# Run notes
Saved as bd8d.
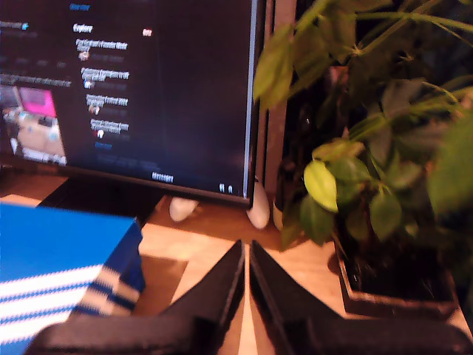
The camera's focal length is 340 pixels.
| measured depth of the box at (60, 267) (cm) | 31.5 |
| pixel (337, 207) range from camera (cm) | 33.4 |
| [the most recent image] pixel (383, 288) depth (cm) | 42.6 |
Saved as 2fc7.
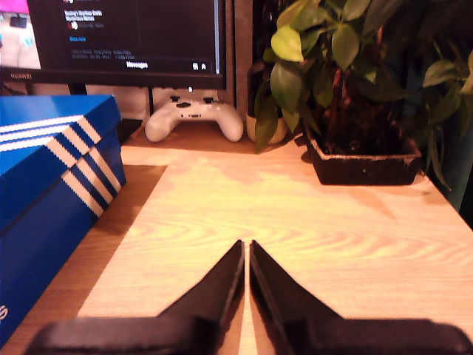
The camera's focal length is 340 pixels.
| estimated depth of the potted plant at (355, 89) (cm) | 42.5 |
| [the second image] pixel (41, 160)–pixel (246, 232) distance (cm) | 19.7 |
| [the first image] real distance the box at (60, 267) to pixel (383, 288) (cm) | 37.0 |
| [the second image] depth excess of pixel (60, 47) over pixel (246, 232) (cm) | 7.3 |
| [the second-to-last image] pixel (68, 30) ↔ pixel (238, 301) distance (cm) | 35.2 |
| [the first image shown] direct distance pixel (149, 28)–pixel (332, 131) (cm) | 25.0 |
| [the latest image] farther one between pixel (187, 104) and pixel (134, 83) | pixel (187, 104) |
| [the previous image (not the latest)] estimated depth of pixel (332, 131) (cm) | 43.6 |
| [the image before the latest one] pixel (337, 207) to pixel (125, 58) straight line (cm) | 26.1 |
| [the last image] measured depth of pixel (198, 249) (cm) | 33.0 |
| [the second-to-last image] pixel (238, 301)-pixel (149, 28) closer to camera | pixel (238, 301) |
